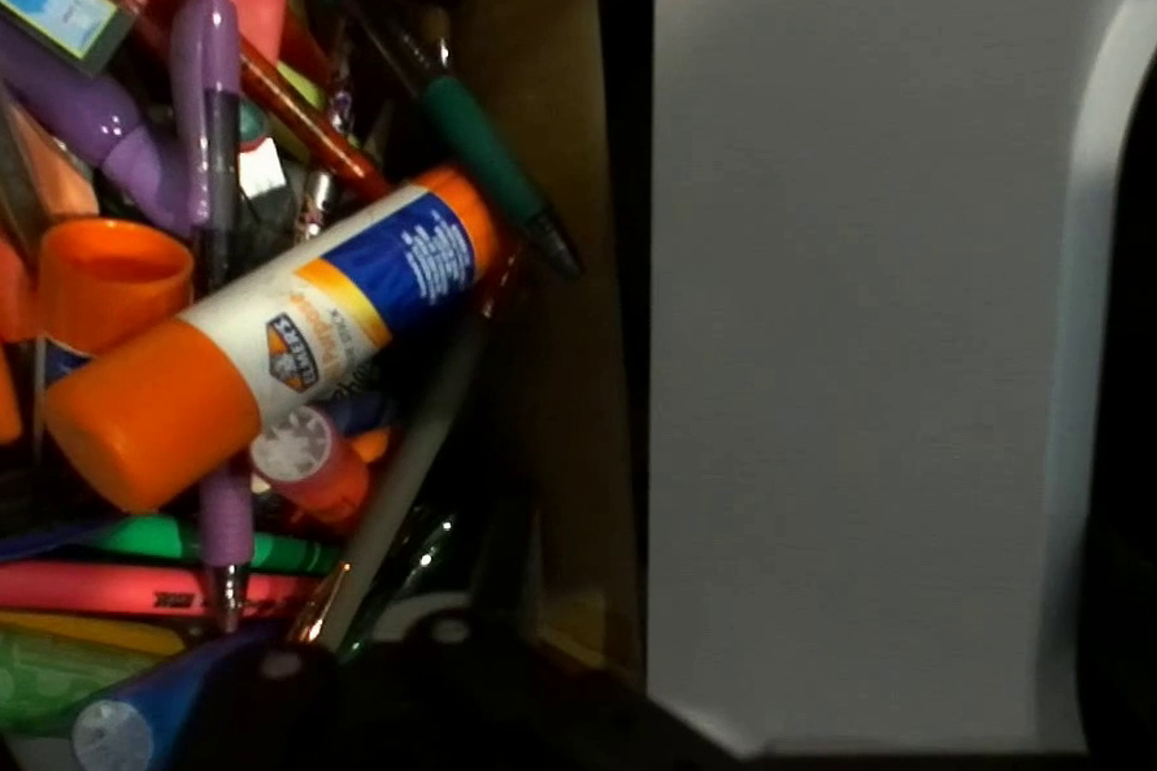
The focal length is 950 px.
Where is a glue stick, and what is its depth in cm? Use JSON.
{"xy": [161, 409], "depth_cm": 16.6}
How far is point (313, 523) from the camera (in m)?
0.24
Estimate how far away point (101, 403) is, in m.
0.16
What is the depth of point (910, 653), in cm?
15.9
